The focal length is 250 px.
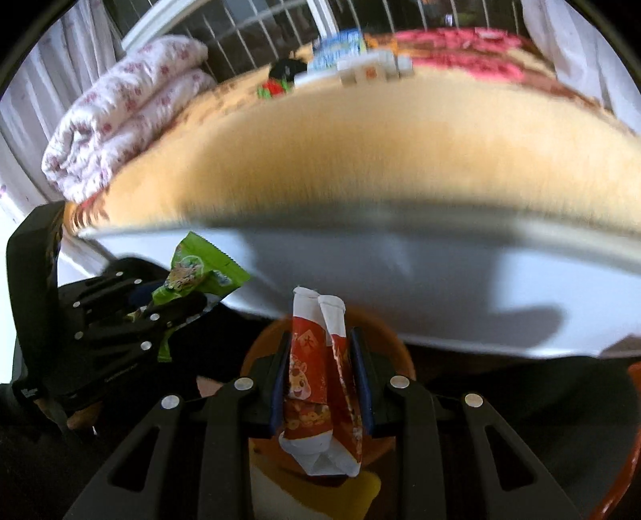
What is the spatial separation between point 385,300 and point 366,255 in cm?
11.2

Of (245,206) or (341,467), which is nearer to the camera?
(341,467)

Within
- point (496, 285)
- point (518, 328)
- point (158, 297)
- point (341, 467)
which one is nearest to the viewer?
point (341, 467)

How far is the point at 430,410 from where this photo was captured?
61 mm

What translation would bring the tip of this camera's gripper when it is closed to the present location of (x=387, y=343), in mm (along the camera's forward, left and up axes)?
(178, -83, -50)

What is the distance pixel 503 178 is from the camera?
9.9 centimetres

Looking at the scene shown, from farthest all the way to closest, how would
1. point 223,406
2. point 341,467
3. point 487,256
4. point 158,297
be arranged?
point 487,256
point 158,297
point 341,467
point 223,406

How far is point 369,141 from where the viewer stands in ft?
0.410

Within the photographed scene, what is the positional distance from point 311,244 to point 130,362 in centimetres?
20.1

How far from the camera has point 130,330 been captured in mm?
117

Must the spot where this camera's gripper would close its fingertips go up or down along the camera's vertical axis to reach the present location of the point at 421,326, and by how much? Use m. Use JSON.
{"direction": "down", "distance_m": 0.043}

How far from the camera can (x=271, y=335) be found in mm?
346

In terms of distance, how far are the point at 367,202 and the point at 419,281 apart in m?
0.150

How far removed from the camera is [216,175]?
0.556 feet

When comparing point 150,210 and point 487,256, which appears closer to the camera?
point 487,256

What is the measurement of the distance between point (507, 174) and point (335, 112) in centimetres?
12.0

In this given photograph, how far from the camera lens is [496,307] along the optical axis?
25.7 centimetres

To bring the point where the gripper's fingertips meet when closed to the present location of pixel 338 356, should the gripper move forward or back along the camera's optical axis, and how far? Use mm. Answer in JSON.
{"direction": "back", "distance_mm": 30}

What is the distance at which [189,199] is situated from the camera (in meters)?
0.189

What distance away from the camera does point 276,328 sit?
1.135ft

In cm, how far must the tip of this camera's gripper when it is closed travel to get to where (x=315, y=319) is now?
2.6

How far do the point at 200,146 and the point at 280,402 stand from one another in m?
0.236

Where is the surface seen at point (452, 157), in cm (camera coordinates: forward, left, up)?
(10.8, -7.0, 6.5)

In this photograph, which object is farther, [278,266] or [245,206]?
[278,266]

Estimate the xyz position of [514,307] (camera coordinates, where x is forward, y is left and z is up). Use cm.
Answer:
(24.2, -24.4, -3.8)

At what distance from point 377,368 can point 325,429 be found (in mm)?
33

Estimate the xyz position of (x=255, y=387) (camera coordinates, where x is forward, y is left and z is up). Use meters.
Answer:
(0.075, 0.022, -0.037)
